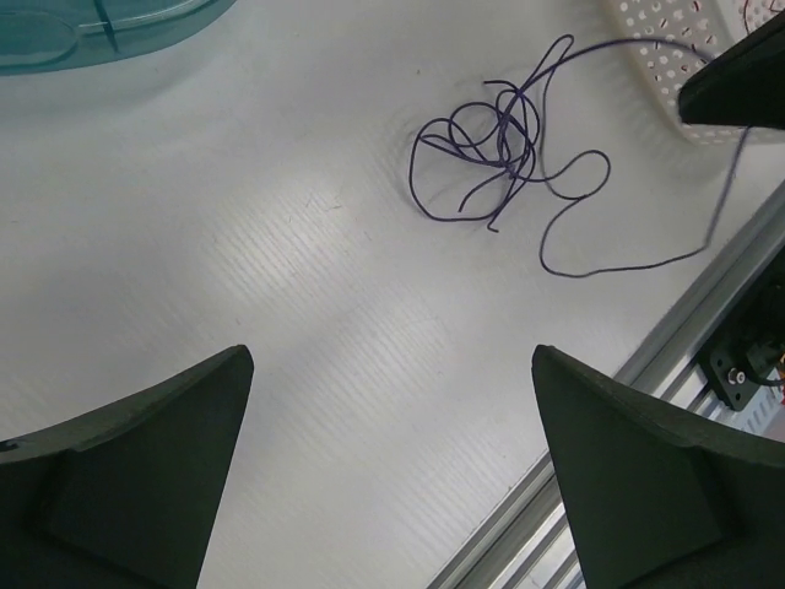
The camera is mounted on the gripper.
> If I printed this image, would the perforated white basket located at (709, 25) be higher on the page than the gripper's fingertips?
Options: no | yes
yes
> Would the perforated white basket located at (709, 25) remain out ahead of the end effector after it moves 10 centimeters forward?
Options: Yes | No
Yes
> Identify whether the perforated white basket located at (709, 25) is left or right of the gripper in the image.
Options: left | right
right
